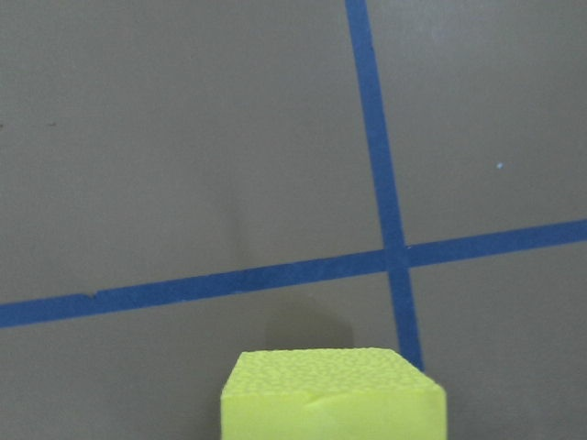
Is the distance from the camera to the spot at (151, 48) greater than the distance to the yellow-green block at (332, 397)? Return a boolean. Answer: true
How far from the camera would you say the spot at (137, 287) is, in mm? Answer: 186 mm
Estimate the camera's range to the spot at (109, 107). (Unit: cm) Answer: 19.3 cm
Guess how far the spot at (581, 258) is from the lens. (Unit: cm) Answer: 20.2 cm
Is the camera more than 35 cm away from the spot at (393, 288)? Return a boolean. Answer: false
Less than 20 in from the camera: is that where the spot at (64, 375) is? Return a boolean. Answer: true
